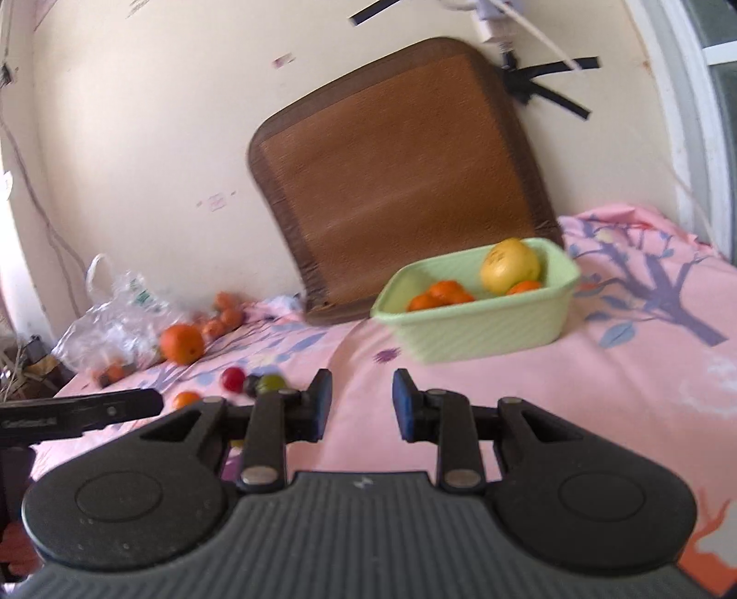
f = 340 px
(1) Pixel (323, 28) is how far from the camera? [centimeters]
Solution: 39.1 centimeters.
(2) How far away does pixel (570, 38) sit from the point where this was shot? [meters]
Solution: 0.314 meters.
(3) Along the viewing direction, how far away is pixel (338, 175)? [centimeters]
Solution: 46.3 centimeters.
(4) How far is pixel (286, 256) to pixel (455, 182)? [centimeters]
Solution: 28.9 centimeters.
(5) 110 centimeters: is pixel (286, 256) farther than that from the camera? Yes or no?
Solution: No.
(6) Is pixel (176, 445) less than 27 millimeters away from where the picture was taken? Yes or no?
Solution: No.
